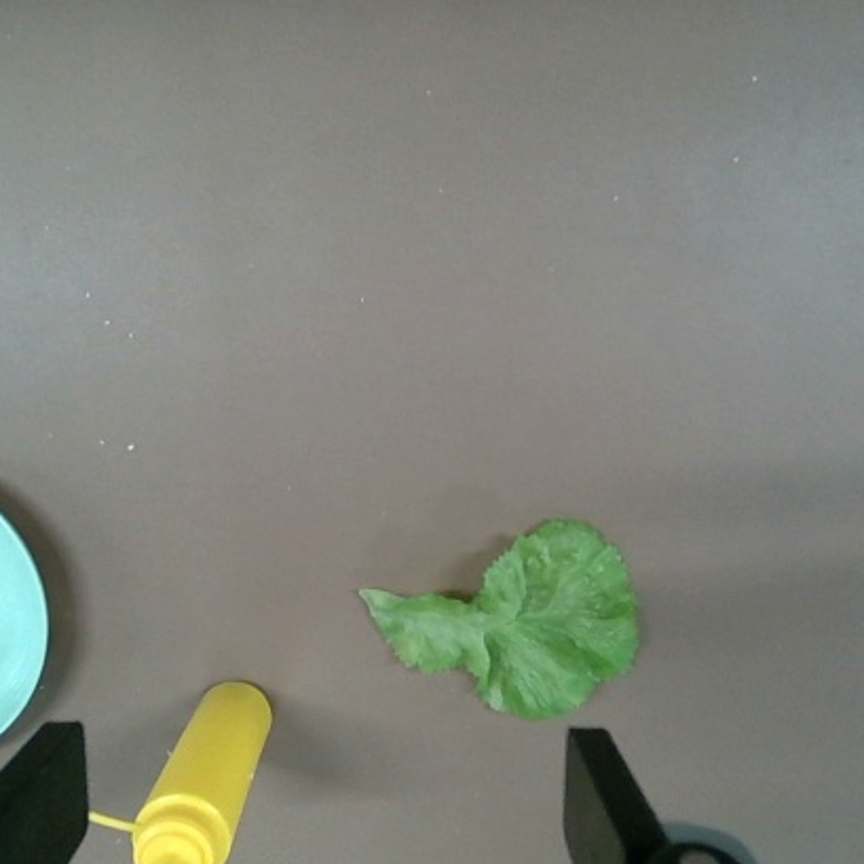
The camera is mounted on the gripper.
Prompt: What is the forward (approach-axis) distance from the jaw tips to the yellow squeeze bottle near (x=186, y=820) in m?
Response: 0.205

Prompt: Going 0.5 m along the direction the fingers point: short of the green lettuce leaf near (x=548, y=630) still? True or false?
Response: False.

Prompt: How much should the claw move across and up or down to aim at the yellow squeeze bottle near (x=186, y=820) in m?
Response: left by 0.082, down by 0.140

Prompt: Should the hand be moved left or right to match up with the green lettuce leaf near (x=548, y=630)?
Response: right

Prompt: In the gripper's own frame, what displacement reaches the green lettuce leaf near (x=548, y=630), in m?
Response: right by 0.113, down by 0.092, forward by 0.332

